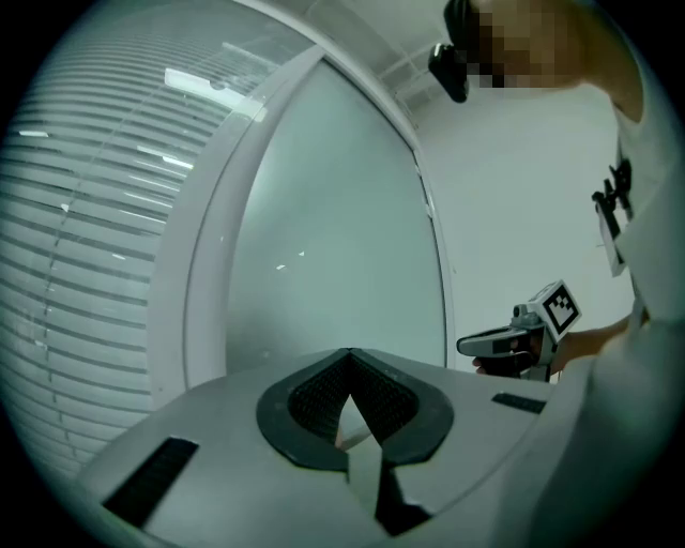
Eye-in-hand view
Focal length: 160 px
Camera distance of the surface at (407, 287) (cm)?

The camera is 48.9 centimetres from the surface at (407, 287).

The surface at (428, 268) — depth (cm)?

Close to 66.6 centimetres.

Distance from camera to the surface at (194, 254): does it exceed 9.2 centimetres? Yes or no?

Yes.

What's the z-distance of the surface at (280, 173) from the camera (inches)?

Somewhere near 9.3 inches.

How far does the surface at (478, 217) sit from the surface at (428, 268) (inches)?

About 24.8 inches, straight-line.

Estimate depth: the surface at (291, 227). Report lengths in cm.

About 24.2 centimetres from the camera.

